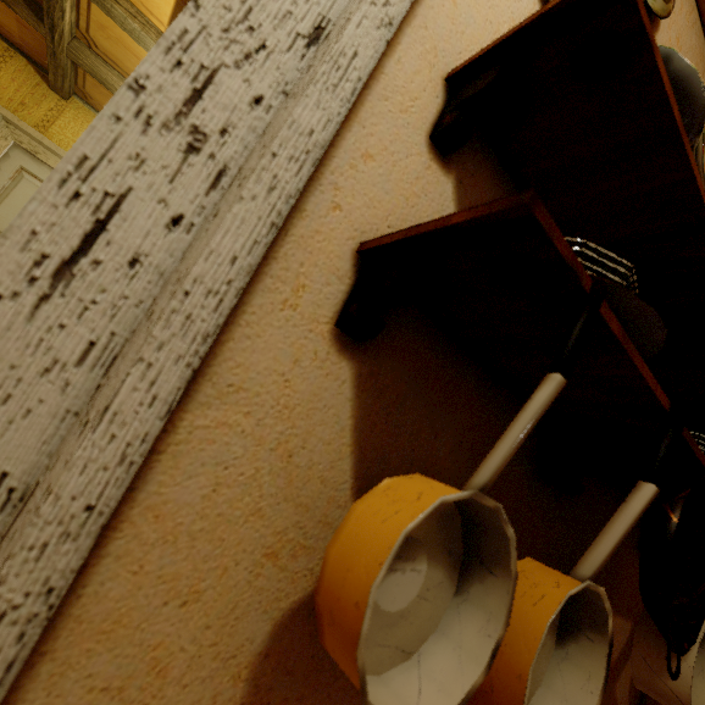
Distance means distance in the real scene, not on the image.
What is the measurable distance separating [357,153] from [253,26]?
0.21 metres

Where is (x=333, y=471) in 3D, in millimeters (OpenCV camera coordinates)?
(-30, 185, 608)

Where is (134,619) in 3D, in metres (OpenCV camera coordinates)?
(-0.25, 0.31, 0.45)

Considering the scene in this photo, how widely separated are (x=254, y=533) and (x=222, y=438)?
5.7 inches

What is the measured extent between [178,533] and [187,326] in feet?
0.86

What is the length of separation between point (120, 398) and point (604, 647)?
847mm

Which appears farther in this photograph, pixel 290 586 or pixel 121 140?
pixel 290 586

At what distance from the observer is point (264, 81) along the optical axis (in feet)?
1.67

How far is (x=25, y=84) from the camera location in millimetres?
3554

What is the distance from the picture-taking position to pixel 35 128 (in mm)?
3612

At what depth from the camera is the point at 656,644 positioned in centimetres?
90

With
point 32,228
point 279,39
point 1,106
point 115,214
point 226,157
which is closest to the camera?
point 32,228

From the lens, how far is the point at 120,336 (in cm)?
42

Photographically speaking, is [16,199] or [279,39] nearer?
[279,39]

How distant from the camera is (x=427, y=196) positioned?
0.71 metres

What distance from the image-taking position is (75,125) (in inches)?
149

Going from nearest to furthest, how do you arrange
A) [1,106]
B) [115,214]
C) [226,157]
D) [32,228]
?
[32,228] → [115,214] → [226,157] → [1,106]

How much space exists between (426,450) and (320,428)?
24 cm

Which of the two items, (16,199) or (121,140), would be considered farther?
(16,199)

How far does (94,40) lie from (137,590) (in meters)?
4.16

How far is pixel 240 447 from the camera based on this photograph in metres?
0.52

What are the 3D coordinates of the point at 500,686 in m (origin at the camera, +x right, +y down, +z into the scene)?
(0.20, 0.46, 0.54)

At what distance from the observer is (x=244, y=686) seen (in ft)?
1.75
